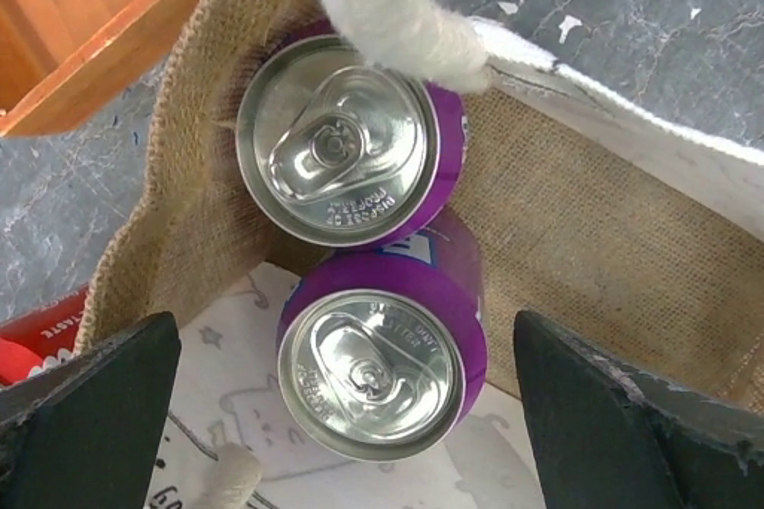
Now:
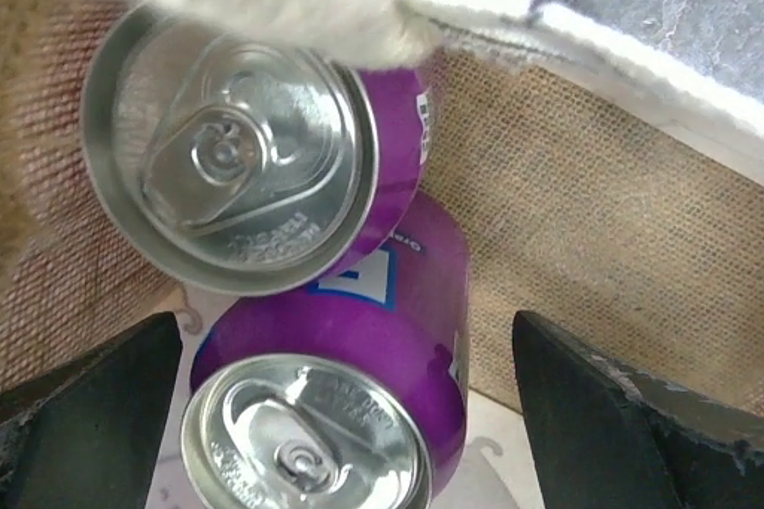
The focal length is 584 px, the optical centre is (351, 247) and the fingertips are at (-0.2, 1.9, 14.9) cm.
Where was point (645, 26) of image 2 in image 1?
[622, 86]
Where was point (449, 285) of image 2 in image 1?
[470, 268]
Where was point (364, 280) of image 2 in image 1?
[414, 250]
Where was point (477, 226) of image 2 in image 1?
[489, 239]
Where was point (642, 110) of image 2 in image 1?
[620, 147]
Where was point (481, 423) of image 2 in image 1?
[491, 403]
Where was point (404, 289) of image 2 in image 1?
[442, 260]
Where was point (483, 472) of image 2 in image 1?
[495, 438]
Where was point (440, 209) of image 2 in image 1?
[460, 223]
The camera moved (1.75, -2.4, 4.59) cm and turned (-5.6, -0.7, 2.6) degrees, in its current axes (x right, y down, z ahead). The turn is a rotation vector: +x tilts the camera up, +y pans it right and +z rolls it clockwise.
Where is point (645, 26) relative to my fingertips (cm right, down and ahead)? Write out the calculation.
In image 1: (622, 86)
Lens distortion: small, but the point shifts too little to triangulate reliably
Depth ≈ 17.7 cm
Right of the camera = (x - centre x) * depth / focal length = (645 - 351) * 17.7 / 584 = 8.9 cm
Down from the camera = (y - centre y) * depth / focal length = (26 - 247) * 17.7 / 584 = -6.7 cm
Offset = (right, down, depth) - fingertips = (8.9, -6.7, 17.7) - (-0.2, 1.9, 14.9) = (9.1, -8.6, 2.8) cm
Would the fingertips close on that exact spot? no
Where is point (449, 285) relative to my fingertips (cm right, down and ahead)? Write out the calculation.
In image 1: (470, 268)
Lens distortion: small
With the camera's turn undone = (470, 268) rotated by (5.6, 0.7, -2.6) degrees = (477, 205)
Parallax in y = 205 - 285 = -80 px
Pixels from centre = 205 - 247 = -42 px
Depth = (focal length * move down - pixels from centre * move ahead) / parallax = (584 * (-2.4) - (-42) * 4.59) / (-80) = (-1401.6 - (-192.78)) / (-80) = -1208.82 / (-80) = 15.1 cm
Right of the camera = (x - centre x) * depth / focal length = (449 - 351) * 15.1 / 584 = 2.5 cm
Down from the camera = (y - centre y) * depth / focal length = (285 - 247) * 15.1 / 584 = 1.0 cm
Offset = (right, down, depth) - fingertips = (2.5, 1.0, 15.1) - (-0.2, 1.9, 14.9) = (2.7, -0.9, 0.2) cm
Would the fingertips close on that exact spot? maybe
